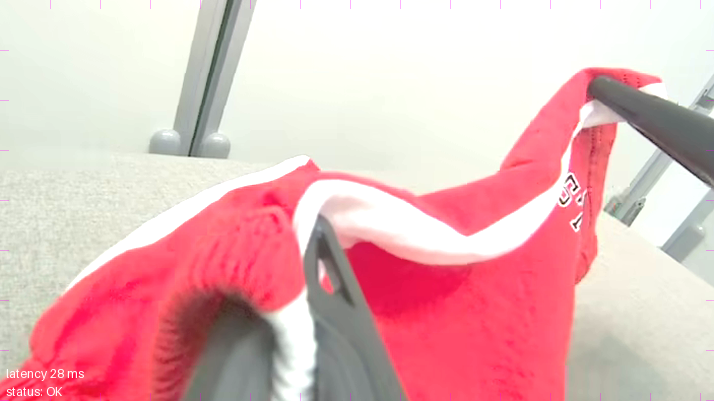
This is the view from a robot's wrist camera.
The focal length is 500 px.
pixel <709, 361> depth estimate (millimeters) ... 395
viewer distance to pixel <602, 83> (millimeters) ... 259
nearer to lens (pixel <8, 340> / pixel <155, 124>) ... pixel <8, 340>
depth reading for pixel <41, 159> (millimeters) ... 266
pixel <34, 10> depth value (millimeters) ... 457
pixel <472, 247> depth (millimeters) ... 141
